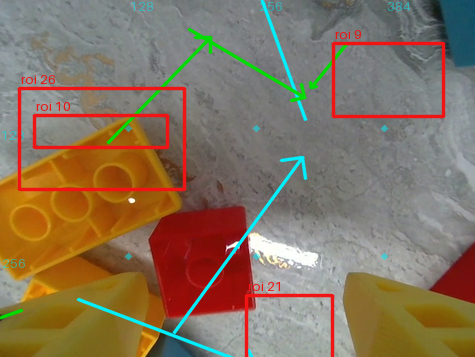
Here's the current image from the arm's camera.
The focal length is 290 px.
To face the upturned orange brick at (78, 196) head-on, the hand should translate 5.4cm to the left and 2.6cm up.
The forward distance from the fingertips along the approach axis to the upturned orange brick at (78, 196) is 1.3cm.
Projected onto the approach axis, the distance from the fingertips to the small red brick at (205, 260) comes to 0.6cm.
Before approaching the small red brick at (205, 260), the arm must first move 1.3cm to the left and 0.6cm up.
